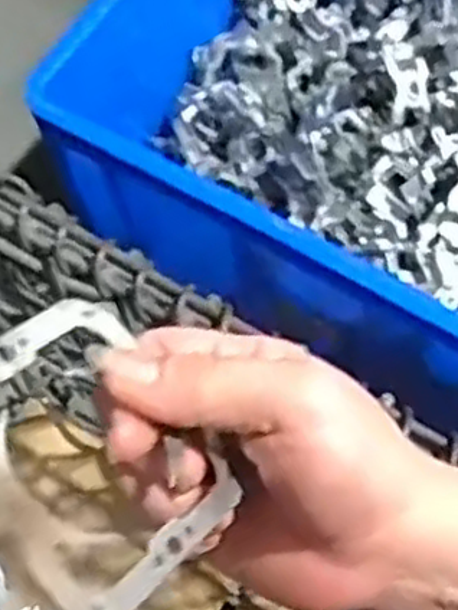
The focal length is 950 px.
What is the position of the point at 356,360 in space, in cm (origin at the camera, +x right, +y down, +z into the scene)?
(11.3, 4.9, 83.5)

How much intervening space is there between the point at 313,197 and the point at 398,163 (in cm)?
9.1

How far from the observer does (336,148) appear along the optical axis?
868 millimetres

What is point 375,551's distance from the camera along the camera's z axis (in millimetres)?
265

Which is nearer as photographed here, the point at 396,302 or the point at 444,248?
the point at 396,302

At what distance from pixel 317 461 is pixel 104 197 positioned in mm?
642

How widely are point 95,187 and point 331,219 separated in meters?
0.210

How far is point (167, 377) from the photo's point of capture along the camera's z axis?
260mm

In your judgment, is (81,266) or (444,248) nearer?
(81,266)

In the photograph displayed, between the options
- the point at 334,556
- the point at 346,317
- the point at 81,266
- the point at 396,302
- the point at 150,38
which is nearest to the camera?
the point at 334,556

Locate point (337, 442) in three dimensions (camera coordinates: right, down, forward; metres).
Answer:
(0.030, 0.037, 0.256)

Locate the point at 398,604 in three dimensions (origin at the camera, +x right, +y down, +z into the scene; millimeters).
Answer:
(51, 91, 277)

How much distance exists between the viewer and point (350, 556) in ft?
0.872

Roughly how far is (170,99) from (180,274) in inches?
7.74

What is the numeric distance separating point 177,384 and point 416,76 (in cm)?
65.0

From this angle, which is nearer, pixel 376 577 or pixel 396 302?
pixel 376 577

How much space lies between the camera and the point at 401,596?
0.274m

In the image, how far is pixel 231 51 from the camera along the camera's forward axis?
93.8 centimetres

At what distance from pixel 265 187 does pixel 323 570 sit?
2.131 ft

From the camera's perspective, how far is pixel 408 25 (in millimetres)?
918

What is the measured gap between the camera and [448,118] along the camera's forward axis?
86.4 centimetres

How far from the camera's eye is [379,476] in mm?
262

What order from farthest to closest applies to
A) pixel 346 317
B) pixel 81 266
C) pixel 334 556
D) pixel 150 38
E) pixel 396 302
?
1. pixel 150 38
2. pixel 346 317
3. pixel 396 302
4. pixel 81 266
5. pixel 334 556
